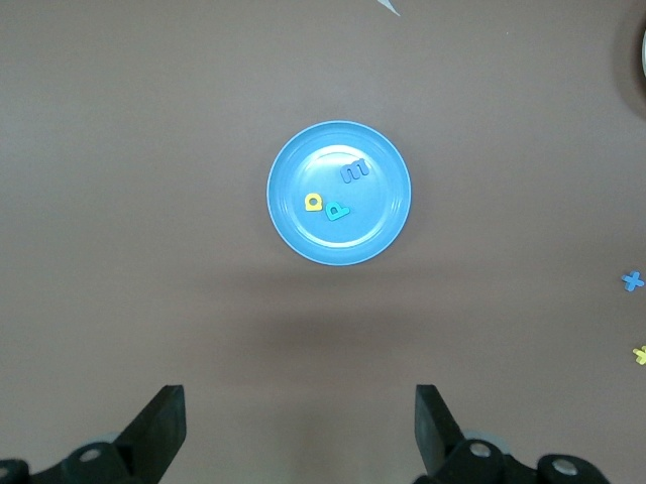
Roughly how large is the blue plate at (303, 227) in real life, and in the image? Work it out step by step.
Real size ≈ 19.8 cm
Edge pixels: (338, 120), (338, 265)
Apparent size = 265 - 120 = 145 px
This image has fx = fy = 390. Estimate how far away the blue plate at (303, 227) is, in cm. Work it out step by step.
Depth = focal length · real size / apparent size = 390 · 19.8 / 145 = 53.3 cm
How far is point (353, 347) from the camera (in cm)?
59.1
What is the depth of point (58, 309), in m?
0.589
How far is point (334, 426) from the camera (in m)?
0.611
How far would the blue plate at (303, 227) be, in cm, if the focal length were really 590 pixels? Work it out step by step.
Depth = focal length · real size / apparent size = 590 · 19.8 / 145 = 80.6 cm
